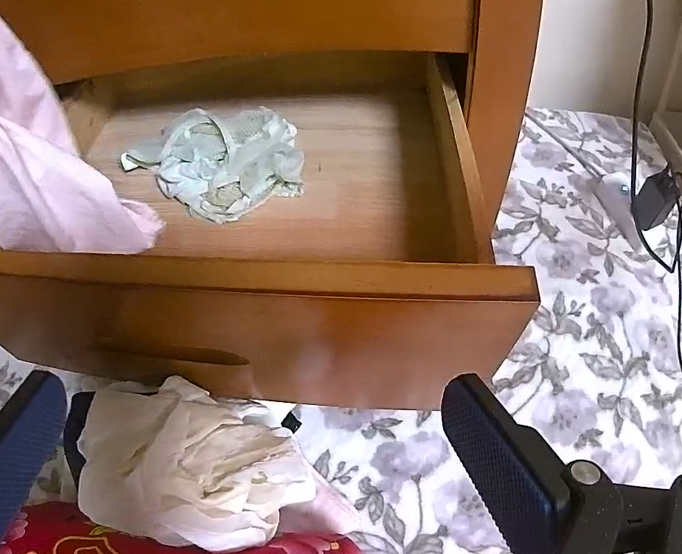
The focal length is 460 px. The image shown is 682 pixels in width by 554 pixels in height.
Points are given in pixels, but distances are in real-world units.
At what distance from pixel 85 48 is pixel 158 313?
0.785 feet

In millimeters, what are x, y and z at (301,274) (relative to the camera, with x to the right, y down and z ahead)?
(-17, -1, 193)

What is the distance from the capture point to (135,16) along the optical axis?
26.7 centimetres

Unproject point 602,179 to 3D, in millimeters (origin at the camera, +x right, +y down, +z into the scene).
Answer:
(373, -123, 548)

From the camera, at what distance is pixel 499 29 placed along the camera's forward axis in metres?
0.26

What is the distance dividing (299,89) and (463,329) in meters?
0.33

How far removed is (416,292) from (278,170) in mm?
194

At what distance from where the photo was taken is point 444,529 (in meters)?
0.36

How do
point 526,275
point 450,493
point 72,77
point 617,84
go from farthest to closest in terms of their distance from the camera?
point 617,84, point 450,493, point 72,77, point 526,275

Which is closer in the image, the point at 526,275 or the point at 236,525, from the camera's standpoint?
the point at 526,275

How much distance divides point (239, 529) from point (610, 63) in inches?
32.23

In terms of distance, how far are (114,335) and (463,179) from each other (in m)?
0.23

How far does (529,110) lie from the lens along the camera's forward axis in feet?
2.21

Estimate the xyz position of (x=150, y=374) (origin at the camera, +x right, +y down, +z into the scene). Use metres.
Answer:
(-0.131, 0.071, 0.292)

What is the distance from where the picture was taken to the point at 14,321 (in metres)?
0.25

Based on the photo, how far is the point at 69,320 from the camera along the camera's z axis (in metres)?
0.24

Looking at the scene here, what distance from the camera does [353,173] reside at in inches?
14.46

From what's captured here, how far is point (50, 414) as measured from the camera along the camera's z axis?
9.0 centimetres

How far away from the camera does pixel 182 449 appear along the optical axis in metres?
0.24

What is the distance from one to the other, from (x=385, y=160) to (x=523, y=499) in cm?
32.8

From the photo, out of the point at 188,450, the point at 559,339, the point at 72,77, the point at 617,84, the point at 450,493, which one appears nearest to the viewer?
the point at 188,450

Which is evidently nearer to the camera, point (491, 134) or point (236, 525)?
point (236, 525)

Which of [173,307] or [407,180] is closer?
[173,307]
